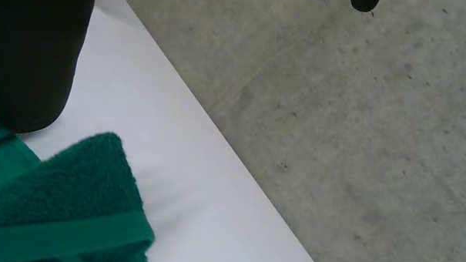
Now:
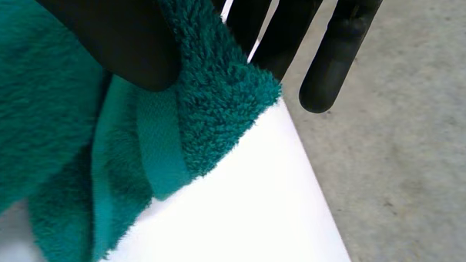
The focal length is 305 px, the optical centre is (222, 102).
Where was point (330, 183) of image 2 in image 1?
[304, 230]
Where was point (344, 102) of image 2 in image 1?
[296, 155]
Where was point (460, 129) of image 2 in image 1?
[393, 158]
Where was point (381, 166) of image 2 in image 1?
[341, 204]
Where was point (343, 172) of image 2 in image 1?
[311, 217]
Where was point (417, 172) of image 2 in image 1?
[371, 203]
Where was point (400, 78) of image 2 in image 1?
[335, 125]
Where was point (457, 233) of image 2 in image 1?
[417, 248]
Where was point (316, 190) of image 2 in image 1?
[293, 242]
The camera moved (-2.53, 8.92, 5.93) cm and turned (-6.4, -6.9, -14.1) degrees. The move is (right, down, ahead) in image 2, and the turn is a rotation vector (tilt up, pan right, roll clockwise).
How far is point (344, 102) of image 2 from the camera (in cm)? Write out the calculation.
Same point in image 1: (296, 155)
Lens distortion: small
Corrected for the turn = (296, 155) rotated by (6.4, 6.9, 14.1) degrees = (323, 143)
Shift in y = 143 - 102 = 41 px
Pixels from centre = 143 - 102 = 41 px
Depth = (focal length * move down - pixels from centre * move ahead) / shift = (305 * 8.92 - 41 * 5.93) / 41 = (2720.6 - 243.13) / 41 = 2477.47 / 41 = 60.4 cm
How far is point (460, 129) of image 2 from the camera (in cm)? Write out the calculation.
Same point in image 1: (393, 158)
Lens distortion: small
Corrected for the turn = (393, 158) rotated by (6.4, 6.9, 14.1) degrees = (424, 173)
Shift in y = 173 - 129 = 44 px
Pixels from centre = 173 - 102 = 71 px
Depth = (focal length * move down - pixels from centre * move ahead) / shift = (305 * 8.92 - 71 * 5.93) / 44 = (2720.6 - 421.03) / 44 = 2299.57 / 44 = 52.3 cm
